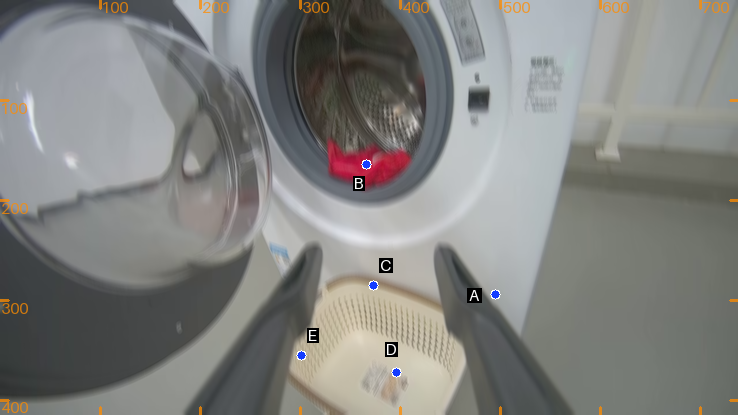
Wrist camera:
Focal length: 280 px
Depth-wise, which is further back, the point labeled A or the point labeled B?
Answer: For the point labeled A versus the point labeled B, the deeper object is the point labeled B.
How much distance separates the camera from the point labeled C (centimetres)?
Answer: The distance from the camera to the point labeled C is 57.4 centimetres.
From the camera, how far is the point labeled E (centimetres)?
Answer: From the lens, the point labeled E is about 53.7 centimetres away.
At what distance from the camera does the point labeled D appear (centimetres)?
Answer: The point labeled D appears at a camera distance of 55.9 centimetres.
